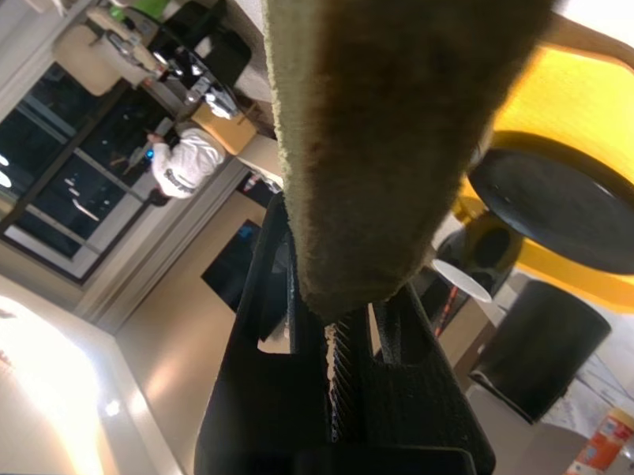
The camera sees point 178,259 at a depth of 499 cm.
The camera is separated from point 106,451 by 353 cm.
Of point 48,370 and point 249,201, the more distant from the viewpoint is point 249,201.
From the viewpoint of this photo, point 609,226 is 49 cm away.
The z-distance from the camera to point 136,359 is 456 cm.
The camera sees point 241,60 at a depth of 317 cm.
